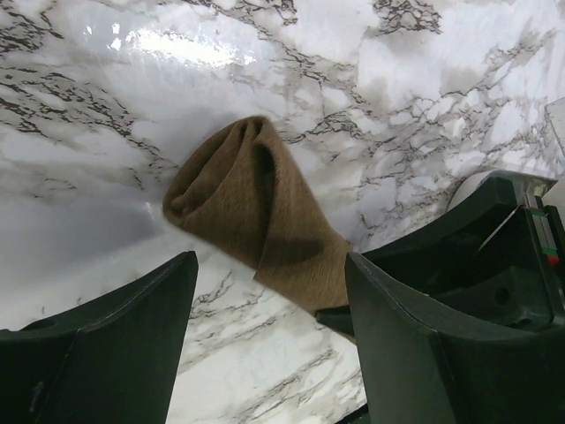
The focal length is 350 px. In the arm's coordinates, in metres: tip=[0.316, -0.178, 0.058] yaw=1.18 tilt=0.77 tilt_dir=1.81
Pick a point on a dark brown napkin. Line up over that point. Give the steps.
Dark brown napkin: pixel (240, 194)
Spot straight below the gripper: (261, 253)
Offset right in the picture ≈ -0.004 m
Offset up in the picture ≈ 0.026 m
Picture right, in the arm's axes = (cos(yaw), sin(yaw)) = (cos(1.18), sin(1.18)) = (0.381, 0.925)
Picture up, in the arm's axes = (-sin(yaw), cos(yaw)) = (-0.925, 0.381)
Move = offset right · picture right + offset up · picture up = -0.004 · (0.381, 0.925) + 0.026 · (-0.925, 0.381) = (-0.026, 0.006) m
New position = tip + move = (0.316, -0.178) + (-0.026, 0.006) = (0.290, -0.172) m
Distance to move = √((-0.026)² + 0.006²) = 0.027 m
Lined up before moving (within 0.02 m)? 0.027 ≥ 0.02, so no
